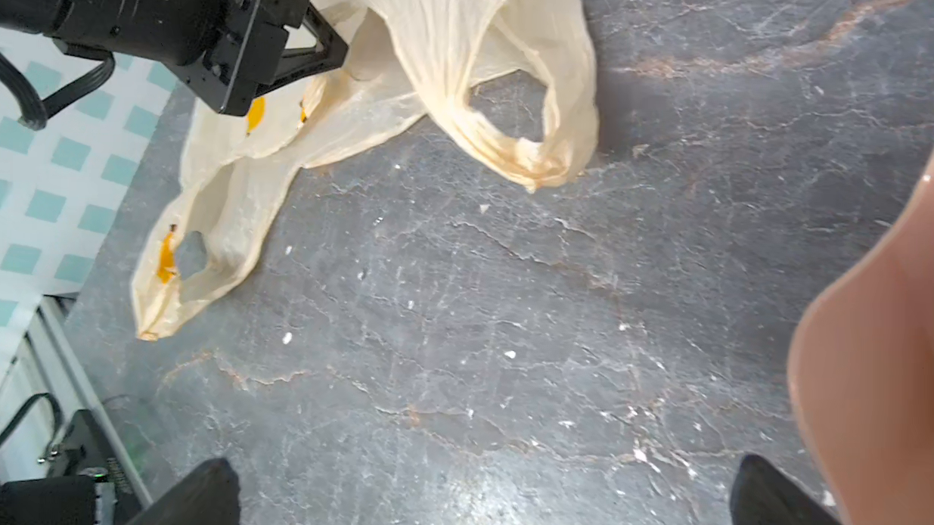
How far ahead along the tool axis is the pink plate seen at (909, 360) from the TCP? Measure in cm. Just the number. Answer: 5
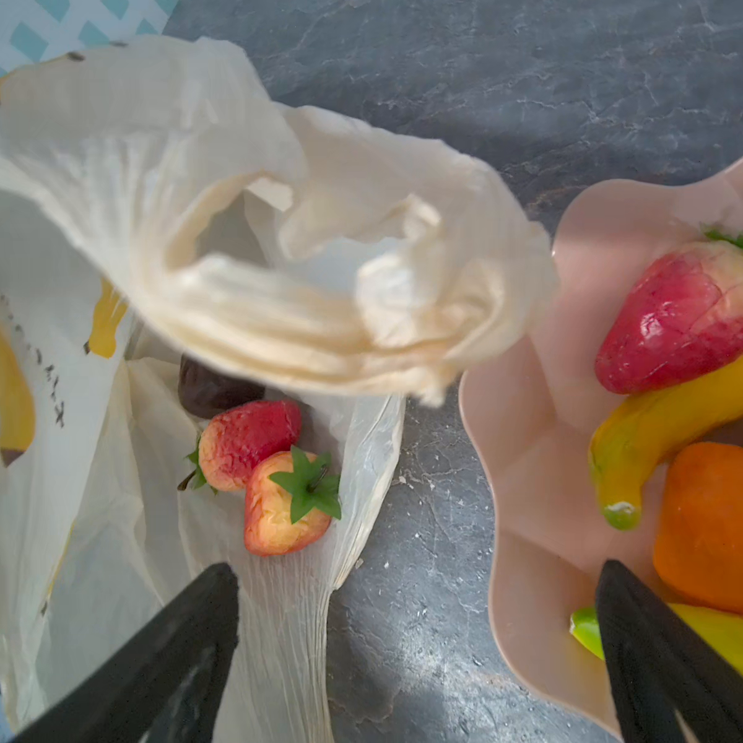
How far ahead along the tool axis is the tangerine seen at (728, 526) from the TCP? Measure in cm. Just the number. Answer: 5
